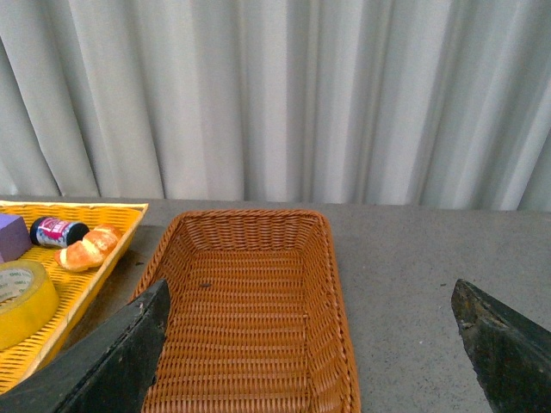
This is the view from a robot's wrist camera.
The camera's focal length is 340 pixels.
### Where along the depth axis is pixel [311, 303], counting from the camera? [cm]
44.0 cm

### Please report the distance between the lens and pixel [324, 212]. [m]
0.697 m

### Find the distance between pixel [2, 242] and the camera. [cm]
51.4 cm

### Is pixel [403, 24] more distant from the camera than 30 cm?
yes

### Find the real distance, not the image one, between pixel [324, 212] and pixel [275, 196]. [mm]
113 mm

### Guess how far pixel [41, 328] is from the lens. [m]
0.426 m

